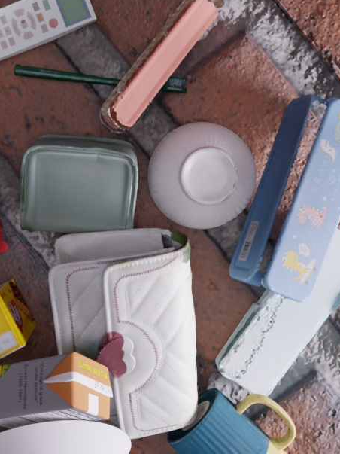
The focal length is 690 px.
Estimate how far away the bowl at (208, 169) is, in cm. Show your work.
Endpoints: (147, 175), (256, 175)
Physical size ~ 11.5 cm
Size in the image = 256 - 147 = 109 px
Distance = focal length * physical size / size in the image = 690 * 11.5 / 109 = 72.8 cm
